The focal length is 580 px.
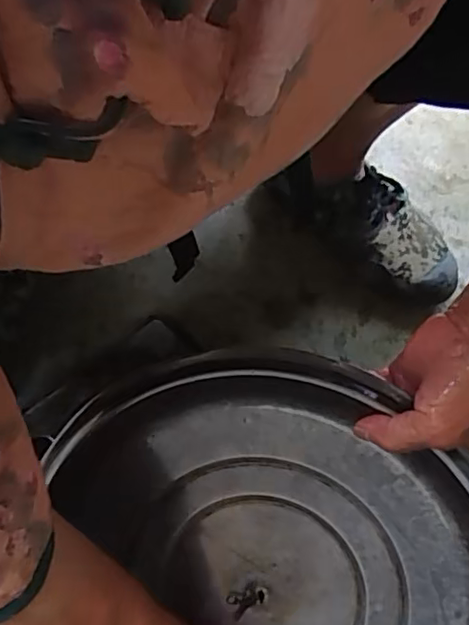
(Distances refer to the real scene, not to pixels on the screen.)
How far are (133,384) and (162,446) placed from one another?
1.99 inches

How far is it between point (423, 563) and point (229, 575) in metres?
0.139

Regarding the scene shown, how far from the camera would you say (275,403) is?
0.379 m

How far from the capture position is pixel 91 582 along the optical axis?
320 mm

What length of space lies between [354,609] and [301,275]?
0.367 m

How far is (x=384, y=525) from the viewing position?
0.377 meters

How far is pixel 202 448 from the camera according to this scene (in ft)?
1.313

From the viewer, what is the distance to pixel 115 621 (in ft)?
1.054

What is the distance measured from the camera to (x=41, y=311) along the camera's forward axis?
59.4 centimetres

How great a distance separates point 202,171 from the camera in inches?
10.81

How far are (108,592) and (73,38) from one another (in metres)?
0.283

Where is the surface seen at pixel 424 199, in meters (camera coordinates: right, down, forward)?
(0.230, -0.132, 0.725)

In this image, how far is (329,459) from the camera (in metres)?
0.382

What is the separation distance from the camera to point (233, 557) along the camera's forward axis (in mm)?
406

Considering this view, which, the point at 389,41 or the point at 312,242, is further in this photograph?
the point at 312,242

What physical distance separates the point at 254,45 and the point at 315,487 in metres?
0.272

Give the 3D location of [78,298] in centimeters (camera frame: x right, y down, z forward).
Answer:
(-16.4, -1.1, 62.5)

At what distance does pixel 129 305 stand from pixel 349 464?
344 millimetres

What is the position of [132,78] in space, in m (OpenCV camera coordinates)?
(-0.033, -0.075, 0.204)
